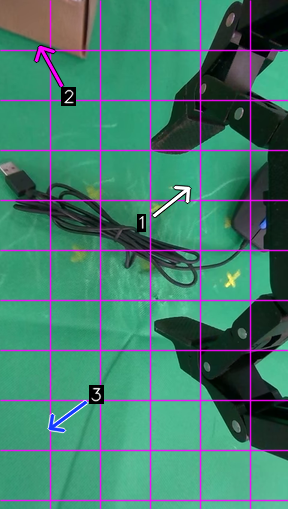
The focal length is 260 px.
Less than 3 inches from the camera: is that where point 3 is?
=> No.
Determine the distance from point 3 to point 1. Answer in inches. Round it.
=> 9
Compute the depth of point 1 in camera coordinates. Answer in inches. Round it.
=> 10
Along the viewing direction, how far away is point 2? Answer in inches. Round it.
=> 10
